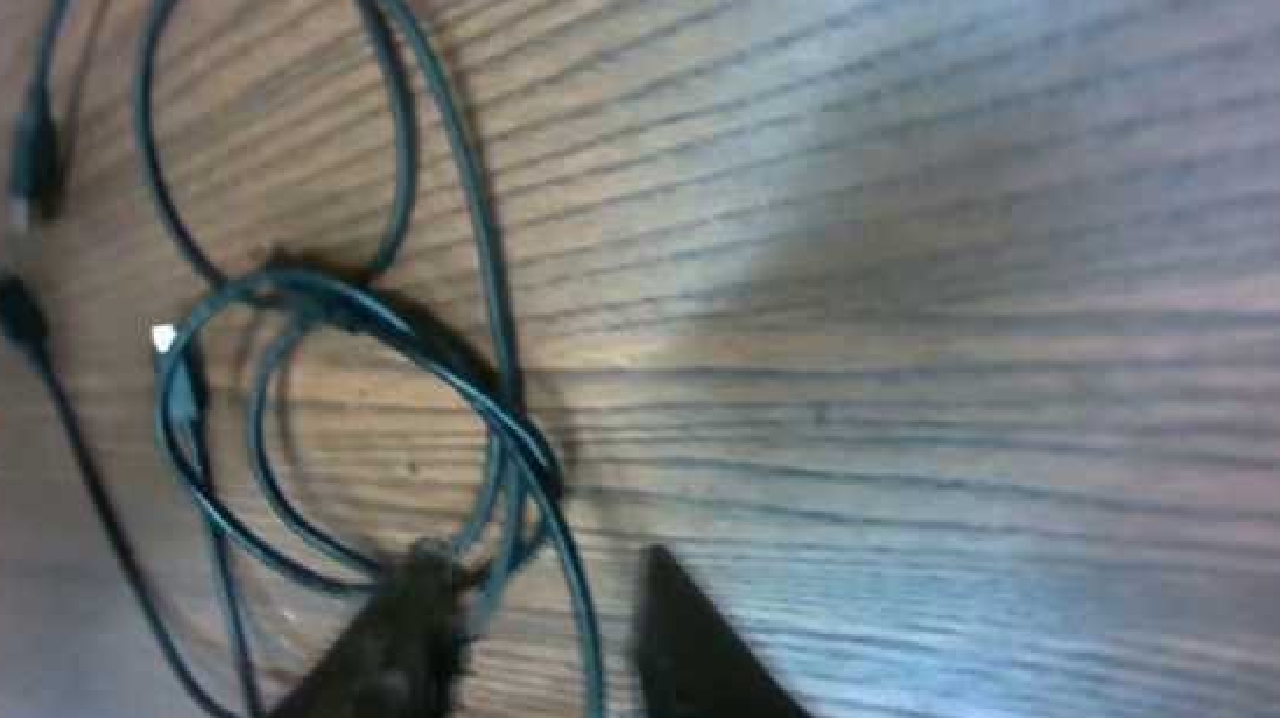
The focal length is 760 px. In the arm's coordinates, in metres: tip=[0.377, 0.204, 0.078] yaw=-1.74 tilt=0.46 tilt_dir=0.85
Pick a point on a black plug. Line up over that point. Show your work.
Black plug: pixel (38, 171)
Spot straight below the gripper: (705, 390)
Gap right in the picture ≈ -0.214 m
Gap up in the picture ≈ 0.048 m
Picture right, in the arm's axes = (cos(yaw), sin(yaw)) = (cos(-1.74), sin(-1.74)) = (-0.168, -0.986)
Picture up, in the arm's axes = (-sin(yaw), cos(yaw)) = (0.986, -0.168)
Move = gap right × picture right + gap up × picture up = -0.214 × (-0.168, -0.986) + 0.048 × (0.986, -0.168) = (0.083, 0.203) m
Target = tip + move = (0.377, 0.204) + (0.083, 0.203) = (0.460, 0.407) m
Length of the move = √(0.083² + 0.203²) = 0.219 m
Lined up before the move (within 0.02 m)? 0.219 ≥ 0.02, so no
